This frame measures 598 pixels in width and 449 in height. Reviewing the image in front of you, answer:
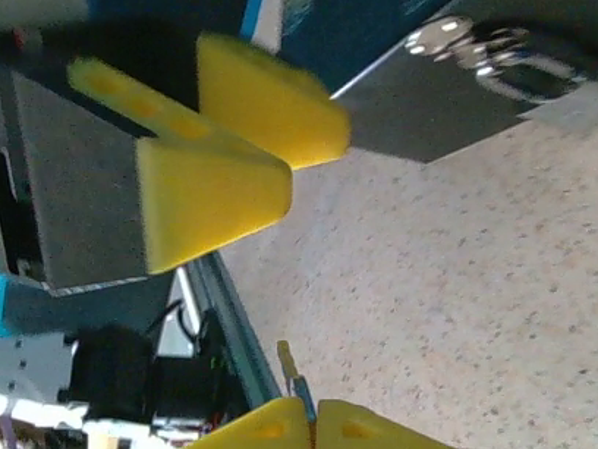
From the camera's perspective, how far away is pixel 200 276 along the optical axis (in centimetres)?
71.4

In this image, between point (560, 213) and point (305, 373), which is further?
point (305, 373)

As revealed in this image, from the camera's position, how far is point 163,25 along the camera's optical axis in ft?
0.634

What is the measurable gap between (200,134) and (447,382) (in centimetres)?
18.6

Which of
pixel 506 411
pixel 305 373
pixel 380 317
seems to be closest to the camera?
pixel 506 411

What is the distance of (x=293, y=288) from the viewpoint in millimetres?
448

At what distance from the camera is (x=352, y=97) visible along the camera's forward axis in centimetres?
22.4

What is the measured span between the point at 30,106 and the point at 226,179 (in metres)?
0.048

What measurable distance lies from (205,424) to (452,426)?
0.320 meters

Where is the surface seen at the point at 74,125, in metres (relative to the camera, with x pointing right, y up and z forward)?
(-0.051, 0.023, 0.131)

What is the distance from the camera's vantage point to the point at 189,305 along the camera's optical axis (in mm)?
740

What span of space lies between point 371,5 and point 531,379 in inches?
6.09

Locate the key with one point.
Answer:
(305, 395)

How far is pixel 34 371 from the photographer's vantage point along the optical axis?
0.463 m

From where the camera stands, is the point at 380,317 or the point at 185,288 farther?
the point at 185,288

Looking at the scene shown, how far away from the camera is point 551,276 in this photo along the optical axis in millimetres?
221

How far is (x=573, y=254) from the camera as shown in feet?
0.698

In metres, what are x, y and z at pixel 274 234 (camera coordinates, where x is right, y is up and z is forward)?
(-0.021, -0.008, 0.501)
